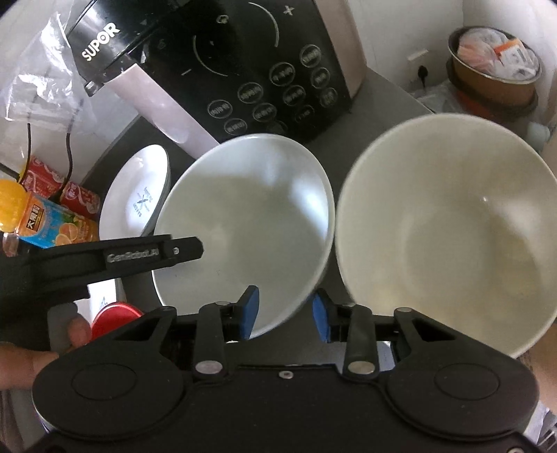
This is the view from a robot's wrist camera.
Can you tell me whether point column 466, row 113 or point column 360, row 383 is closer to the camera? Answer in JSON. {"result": "point column 360, row 383"}
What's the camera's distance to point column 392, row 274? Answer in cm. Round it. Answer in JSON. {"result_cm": 16}
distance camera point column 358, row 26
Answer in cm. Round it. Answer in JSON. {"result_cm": 43}
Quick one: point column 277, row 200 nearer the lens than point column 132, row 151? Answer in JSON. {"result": true}
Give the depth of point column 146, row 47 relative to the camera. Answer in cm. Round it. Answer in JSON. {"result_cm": 11}
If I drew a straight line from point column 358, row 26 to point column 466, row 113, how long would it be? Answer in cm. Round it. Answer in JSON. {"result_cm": 31}
